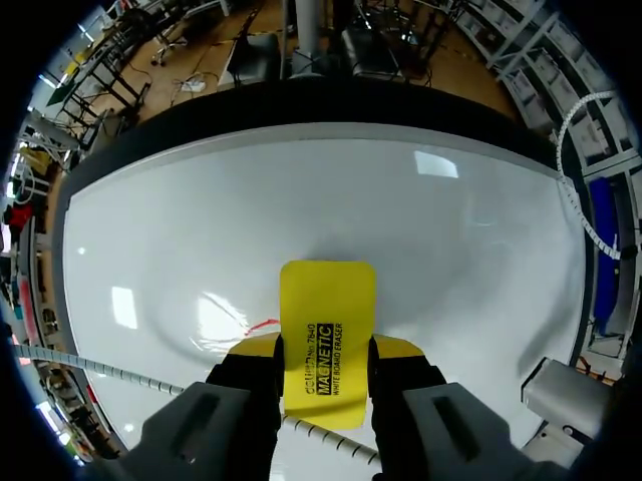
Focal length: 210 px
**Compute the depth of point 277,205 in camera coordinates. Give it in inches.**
Around 5.5 inches

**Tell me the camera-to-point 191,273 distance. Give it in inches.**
Around 5.3 inches

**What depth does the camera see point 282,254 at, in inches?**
Around 5.4 inches

